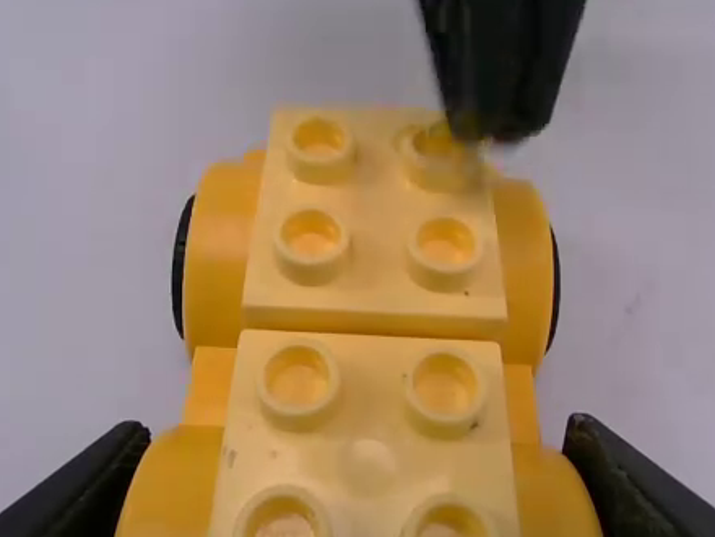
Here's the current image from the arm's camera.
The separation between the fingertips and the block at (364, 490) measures 31 mm.
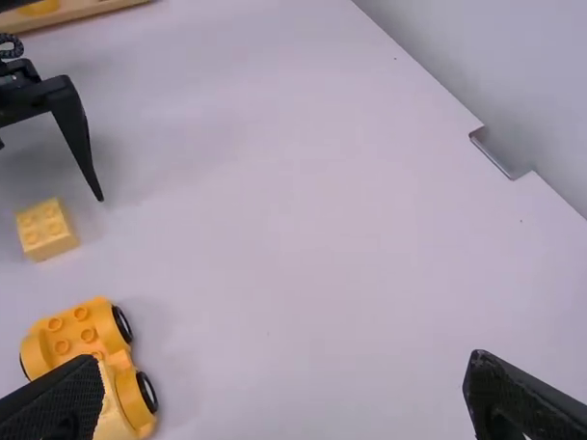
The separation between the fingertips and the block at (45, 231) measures 252 mm.
